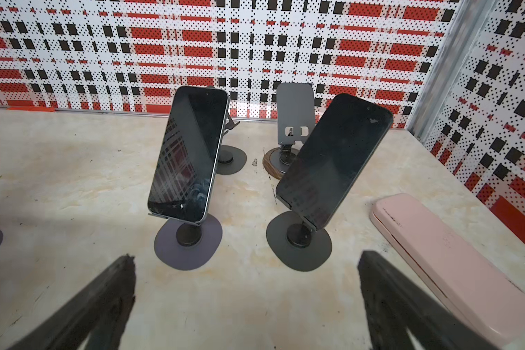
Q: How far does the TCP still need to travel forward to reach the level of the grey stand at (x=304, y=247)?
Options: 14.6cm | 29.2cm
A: 14.6cm
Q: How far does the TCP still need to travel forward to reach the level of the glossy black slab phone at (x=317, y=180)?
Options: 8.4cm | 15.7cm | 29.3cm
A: 15.7cm
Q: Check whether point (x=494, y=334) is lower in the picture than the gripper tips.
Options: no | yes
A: yes
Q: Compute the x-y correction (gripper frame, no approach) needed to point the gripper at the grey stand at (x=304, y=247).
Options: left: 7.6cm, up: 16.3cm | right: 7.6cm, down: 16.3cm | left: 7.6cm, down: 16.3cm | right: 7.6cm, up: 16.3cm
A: right: 7.6cm, down: 16.3cm
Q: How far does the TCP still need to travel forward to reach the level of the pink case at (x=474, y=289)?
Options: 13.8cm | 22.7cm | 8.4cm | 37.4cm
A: 8.4cm
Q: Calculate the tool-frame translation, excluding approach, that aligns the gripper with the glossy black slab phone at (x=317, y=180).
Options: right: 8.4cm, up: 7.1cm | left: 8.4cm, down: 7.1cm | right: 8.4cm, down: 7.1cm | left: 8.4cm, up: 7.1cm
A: right: 8.4cm, down: 7.1cm
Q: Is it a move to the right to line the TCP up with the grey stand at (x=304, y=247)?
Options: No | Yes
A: Yes
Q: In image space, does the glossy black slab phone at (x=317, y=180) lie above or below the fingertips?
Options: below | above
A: above
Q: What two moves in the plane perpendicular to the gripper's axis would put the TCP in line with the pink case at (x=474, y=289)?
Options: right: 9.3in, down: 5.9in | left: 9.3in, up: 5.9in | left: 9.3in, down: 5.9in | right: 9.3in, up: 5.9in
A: right: 9.3in, down: 5.9in
